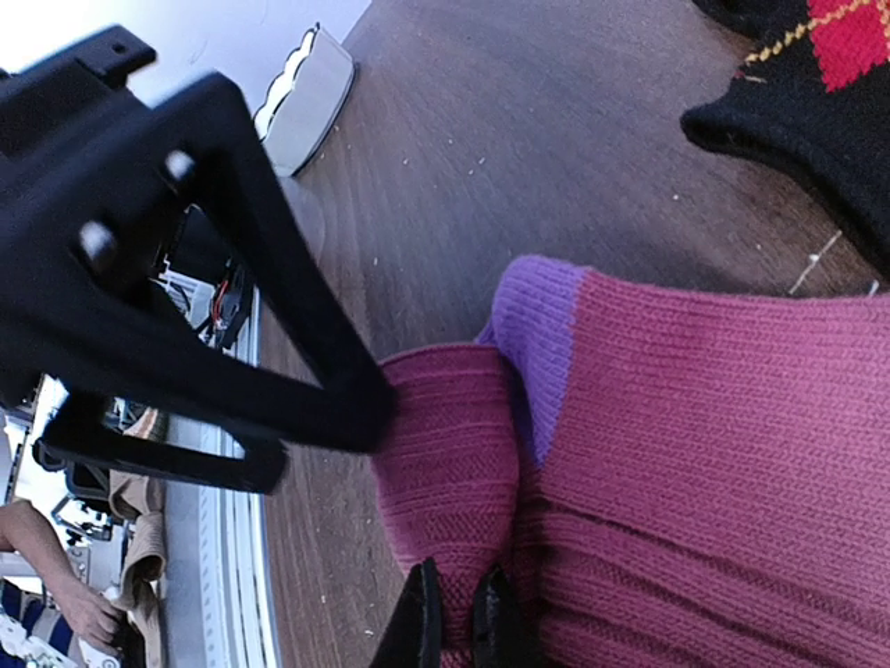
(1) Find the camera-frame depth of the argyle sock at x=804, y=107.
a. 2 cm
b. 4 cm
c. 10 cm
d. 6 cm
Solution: d
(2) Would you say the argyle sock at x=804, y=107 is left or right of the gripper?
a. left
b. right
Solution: b
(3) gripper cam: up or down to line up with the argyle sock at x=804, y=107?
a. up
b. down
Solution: a
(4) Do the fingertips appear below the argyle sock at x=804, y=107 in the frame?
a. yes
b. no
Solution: a
